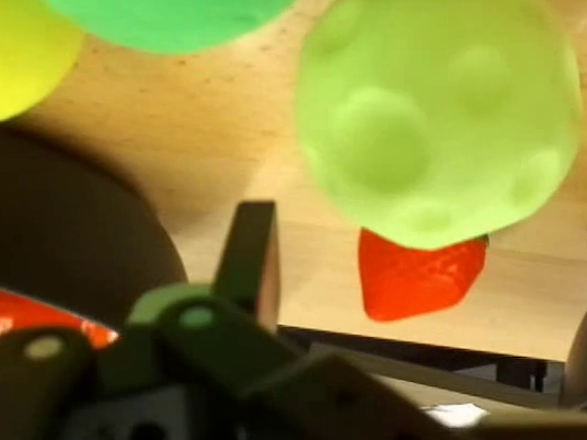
Q: Work out whether the spot at column 243, row 337 or the spot at column 505, row 240 is the more distant one.
A: The spot at column 505, row 240
Q: Work out whether the spot at column 458, row 269 or the spot at column 62, row 379 is the more distant one.
A: The spot at column 458, row 269
Q: Work out whether the spot at column 250, row 164 or the spot at column 321, row 91 is the more distant one.
A: The spot at column 250, row 164
